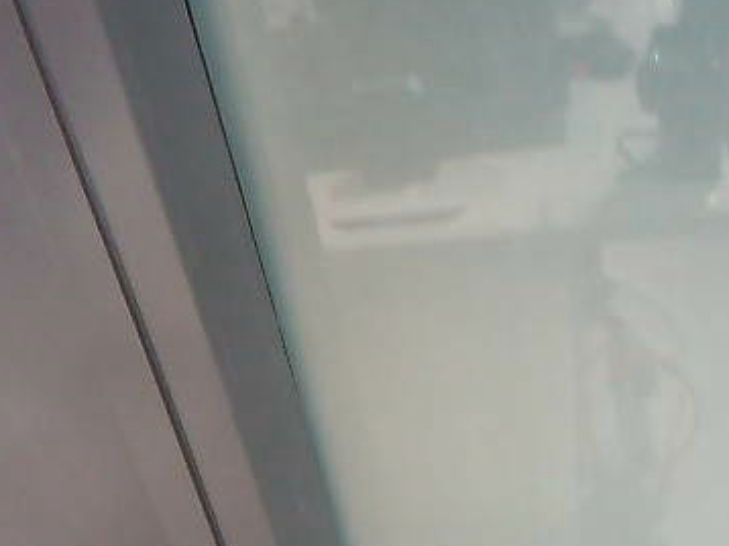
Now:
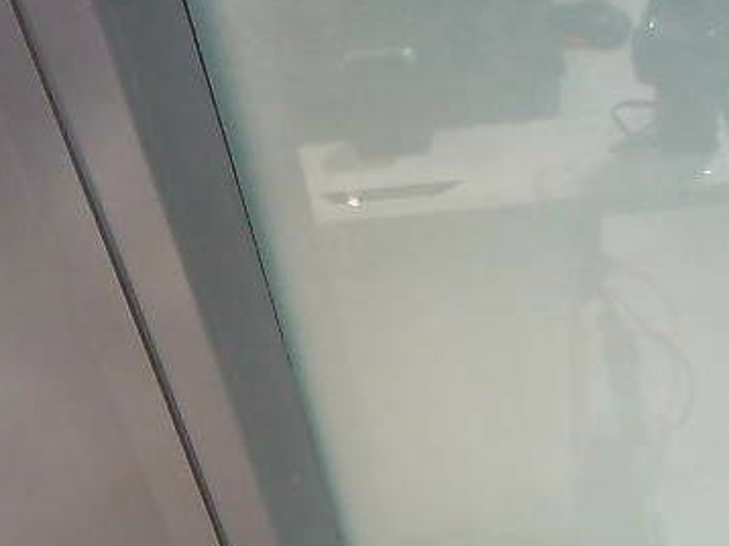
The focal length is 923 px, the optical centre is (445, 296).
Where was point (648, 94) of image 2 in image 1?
[652, 124]
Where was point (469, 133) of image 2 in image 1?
[474, 160]
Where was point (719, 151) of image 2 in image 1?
[723, 180]
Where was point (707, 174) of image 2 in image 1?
[711, 202]
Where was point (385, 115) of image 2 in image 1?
[391, 142]
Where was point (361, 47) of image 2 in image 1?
[368, 76]
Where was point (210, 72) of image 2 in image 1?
[219, 99]
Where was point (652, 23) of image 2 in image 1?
[656, 54]
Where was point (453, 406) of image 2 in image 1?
[457, 431]
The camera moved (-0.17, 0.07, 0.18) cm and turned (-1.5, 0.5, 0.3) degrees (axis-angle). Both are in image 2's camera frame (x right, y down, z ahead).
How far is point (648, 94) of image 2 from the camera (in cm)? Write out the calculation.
Match in image 1: (652, 124)
Lens distortion: small
With the camera's turn undone = (652, 124) rotated by (1.5, -0.5, -0.3) degrees = (644, 98)
Parallax in x = 644 − 648 = -4 px, too small to triangulate
Estimated depth ≈ 34.8 cm
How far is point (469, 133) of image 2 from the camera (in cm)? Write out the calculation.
Match in image 1: (474, 160)
Lens distortion: small
With the camera's turn undone = (474, 160) rotated by (1.5, -0.5, -0.3) degrees = (465, 135)
Parallax in x = 465 − 469 = -4 px, too small to triangulate
Estimated depth ≈ 37.1 cm
